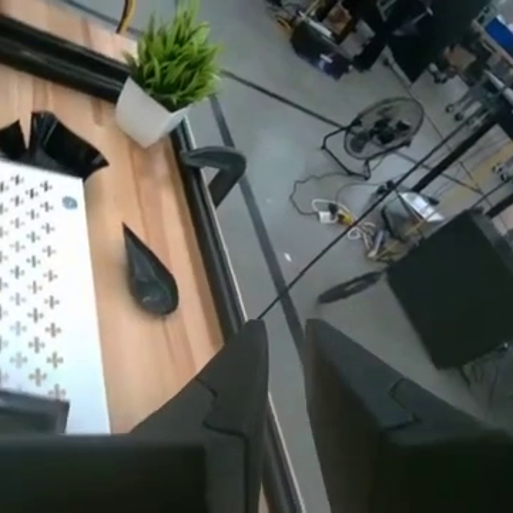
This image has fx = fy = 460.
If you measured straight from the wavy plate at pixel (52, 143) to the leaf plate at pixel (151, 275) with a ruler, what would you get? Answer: Estimated: 17.3 centimetres.
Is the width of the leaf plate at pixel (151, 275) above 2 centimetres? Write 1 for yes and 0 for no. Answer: 1
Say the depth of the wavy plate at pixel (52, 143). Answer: Around 46.9 centimetres.
